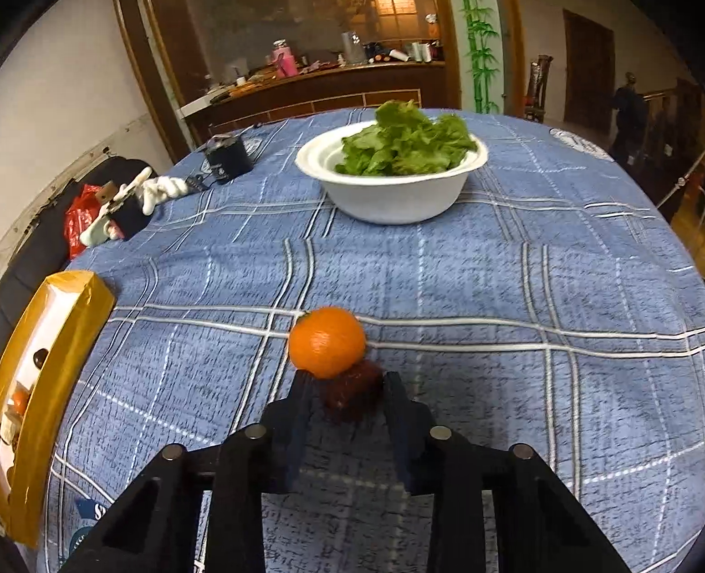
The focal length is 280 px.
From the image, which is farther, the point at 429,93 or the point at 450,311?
the point at 429,93

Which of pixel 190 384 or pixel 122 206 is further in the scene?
pixel 122 206

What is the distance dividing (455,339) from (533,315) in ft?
0.17

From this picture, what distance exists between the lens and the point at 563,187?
0.22 meters

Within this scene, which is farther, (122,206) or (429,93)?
(429,93)

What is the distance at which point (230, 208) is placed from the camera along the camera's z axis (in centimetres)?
26.7

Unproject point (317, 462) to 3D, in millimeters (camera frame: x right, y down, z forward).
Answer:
(-15, 76, 104)

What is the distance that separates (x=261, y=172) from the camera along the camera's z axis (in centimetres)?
31.6

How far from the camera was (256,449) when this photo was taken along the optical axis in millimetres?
66

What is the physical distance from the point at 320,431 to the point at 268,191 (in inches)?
9.58

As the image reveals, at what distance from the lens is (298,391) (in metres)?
0.10

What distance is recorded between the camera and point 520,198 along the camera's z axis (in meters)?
0.21

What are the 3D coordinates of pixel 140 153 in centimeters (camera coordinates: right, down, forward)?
(-122.9, -81.3, 115.0)

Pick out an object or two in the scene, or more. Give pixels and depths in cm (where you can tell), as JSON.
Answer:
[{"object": "orange", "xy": [327, 340], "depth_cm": 11.2}, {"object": "tray", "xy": [53, 356]}]

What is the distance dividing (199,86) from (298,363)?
156.7 centimetres

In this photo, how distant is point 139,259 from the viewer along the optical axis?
24.4 cm

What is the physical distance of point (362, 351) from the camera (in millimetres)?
121

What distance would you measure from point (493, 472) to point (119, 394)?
0.723 ft
